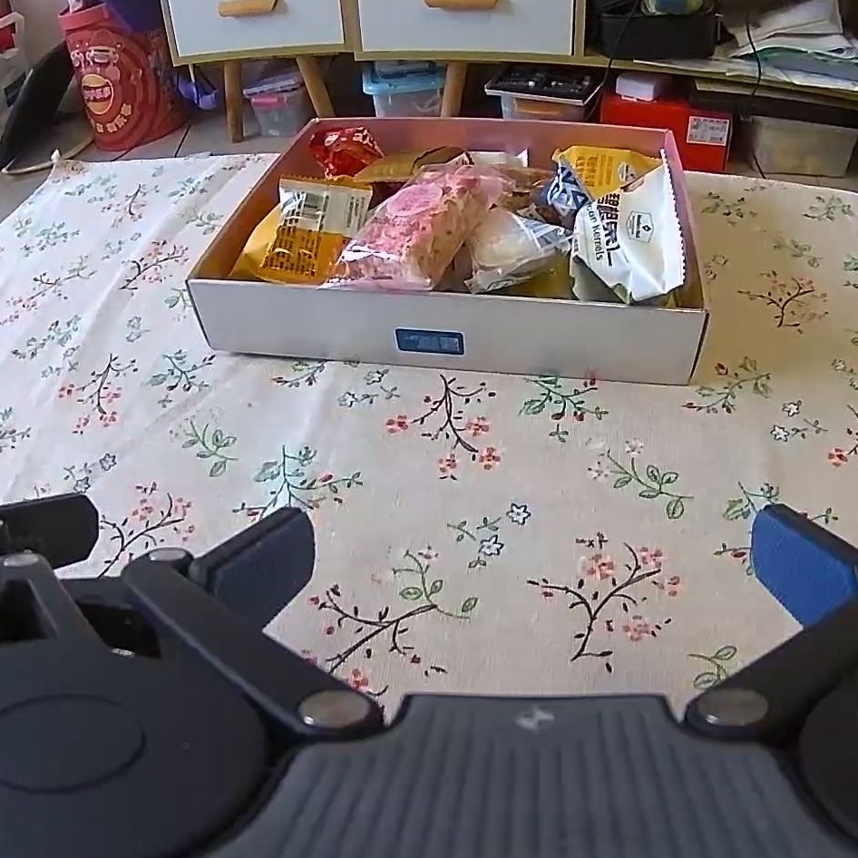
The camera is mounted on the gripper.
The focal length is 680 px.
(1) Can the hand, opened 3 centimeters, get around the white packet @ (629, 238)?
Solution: no
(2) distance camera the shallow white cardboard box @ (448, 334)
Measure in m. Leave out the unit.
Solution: 0.312
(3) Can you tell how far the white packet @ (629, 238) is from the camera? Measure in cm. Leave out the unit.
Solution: 28.5
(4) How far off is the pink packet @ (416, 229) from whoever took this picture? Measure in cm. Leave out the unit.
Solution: 29.9
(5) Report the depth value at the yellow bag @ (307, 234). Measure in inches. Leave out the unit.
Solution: 12.4
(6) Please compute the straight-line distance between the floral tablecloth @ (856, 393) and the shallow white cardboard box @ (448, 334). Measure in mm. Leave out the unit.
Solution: 209
